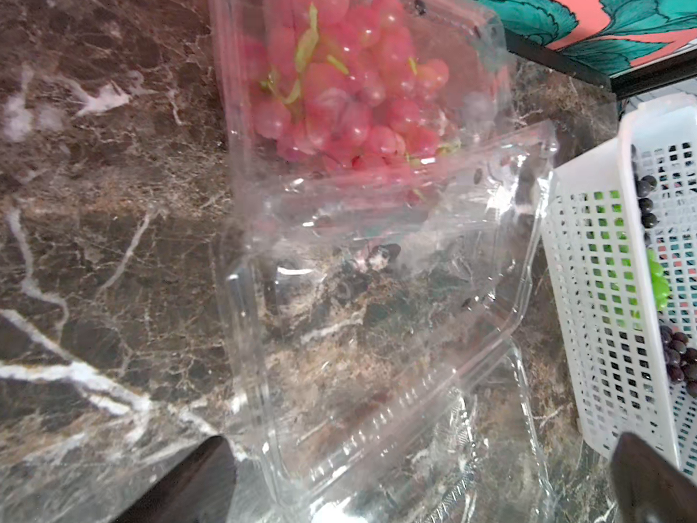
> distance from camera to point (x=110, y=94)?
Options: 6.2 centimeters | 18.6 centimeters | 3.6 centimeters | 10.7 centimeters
18.6 centimeters
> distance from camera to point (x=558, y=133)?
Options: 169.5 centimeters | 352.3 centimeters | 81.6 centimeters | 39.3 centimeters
39.3 centimeters
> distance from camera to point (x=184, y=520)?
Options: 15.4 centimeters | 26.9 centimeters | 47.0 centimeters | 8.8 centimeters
8.8 centimeters
